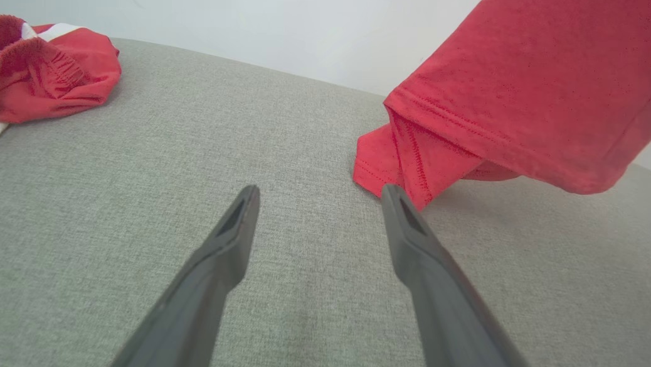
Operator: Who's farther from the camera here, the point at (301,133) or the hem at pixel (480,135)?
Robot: The point at (301,133)
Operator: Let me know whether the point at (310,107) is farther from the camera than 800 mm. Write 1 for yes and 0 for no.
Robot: 0
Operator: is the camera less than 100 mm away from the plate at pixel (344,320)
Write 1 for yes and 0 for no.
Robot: I don't see any plate in this image.
